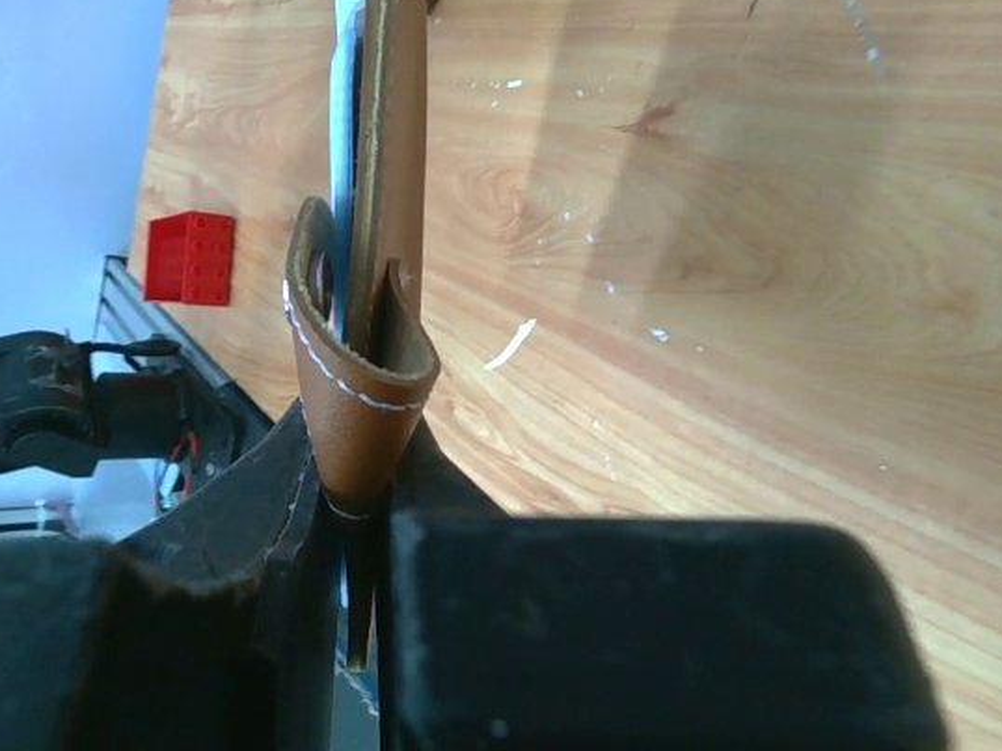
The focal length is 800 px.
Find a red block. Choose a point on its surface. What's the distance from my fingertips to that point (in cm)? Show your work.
Where the fingertips would meet: pixel (362, 396), depth ≈ 14.9 cm
Red block: pixel (190, 237), depth ≈ 54.7 cm
Ahead = object depth − fingertip depth = 54.7 − 14.9 = 39.8 cm
Right of the fingertips ≈ -13.3 cm
Down from the fingertips ≈ -6.0 cm
Straight-line distance = √(ahead² + right² + down²) = √(39.8² + (-13.3)² + (-6.0)²) = 42.4 cm
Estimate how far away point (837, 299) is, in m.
0.210
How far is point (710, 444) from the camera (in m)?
0.238
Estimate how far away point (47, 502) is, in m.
0.874
